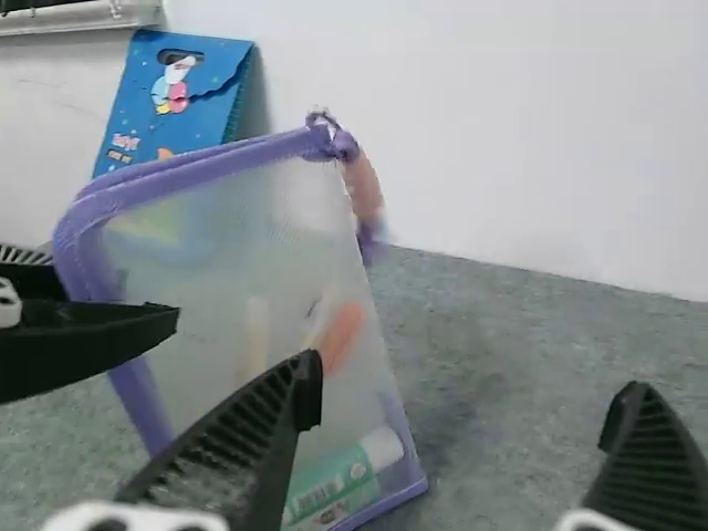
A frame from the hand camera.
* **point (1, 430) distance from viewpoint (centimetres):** 35.5
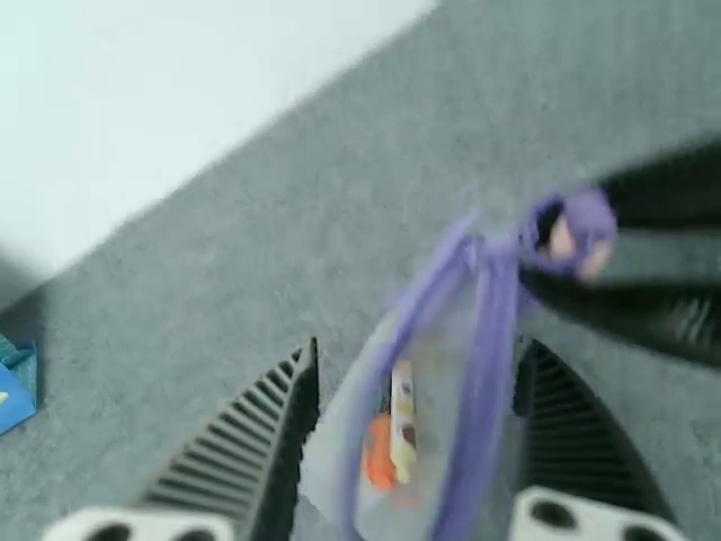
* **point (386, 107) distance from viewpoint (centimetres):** 47.3
